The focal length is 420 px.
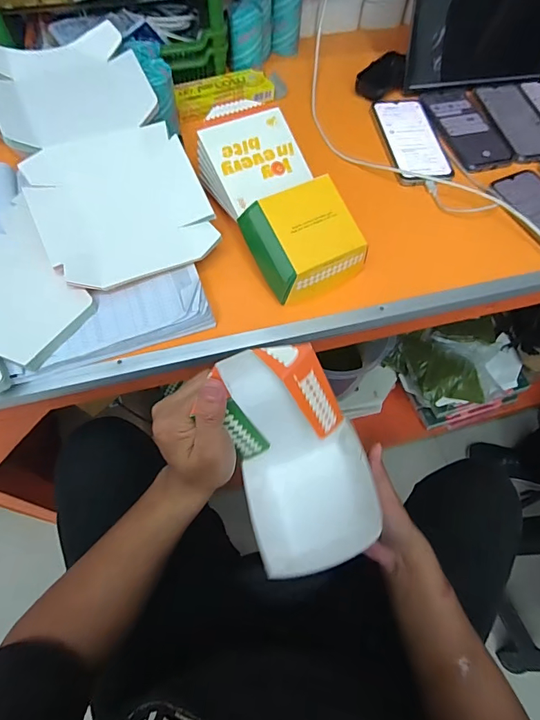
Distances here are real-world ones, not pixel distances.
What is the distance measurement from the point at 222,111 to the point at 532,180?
42.4 centimetres

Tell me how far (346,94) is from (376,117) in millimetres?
67

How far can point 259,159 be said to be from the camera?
50.2 centimetres

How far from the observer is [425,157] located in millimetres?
595

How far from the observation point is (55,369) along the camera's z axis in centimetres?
42.9

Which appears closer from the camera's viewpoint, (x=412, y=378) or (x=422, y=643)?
(x=422, y=643)

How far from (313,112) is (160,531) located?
0.608 m

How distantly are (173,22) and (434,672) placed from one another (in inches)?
34.63

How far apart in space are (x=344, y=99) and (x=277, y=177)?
259 millimetres

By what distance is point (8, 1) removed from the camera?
0.662m

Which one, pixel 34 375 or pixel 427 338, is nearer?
pixel 34 375

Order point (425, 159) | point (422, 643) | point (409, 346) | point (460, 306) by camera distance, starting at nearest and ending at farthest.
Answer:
point (422, 643), point (460, 306), point (425, 159), point (409, 346)

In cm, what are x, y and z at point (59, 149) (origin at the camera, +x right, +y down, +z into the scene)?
(-23.3, -23.2, 48.7)

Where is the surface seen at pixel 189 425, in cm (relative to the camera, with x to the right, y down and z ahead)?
(-6.2, 5.1, 32.6)

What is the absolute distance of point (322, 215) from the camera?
0.453 metres

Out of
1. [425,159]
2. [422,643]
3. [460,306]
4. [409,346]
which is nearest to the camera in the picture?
[422,643]

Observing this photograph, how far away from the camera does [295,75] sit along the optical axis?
69.1 cm

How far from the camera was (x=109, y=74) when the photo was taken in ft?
1.723

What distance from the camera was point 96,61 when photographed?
53.0cm

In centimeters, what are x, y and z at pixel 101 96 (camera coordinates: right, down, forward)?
(-19.5, -30.5, 51.3)

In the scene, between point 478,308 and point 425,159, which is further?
point 425,159

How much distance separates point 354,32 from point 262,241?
567 millimetres

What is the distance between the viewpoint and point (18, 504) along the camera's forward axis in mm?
659
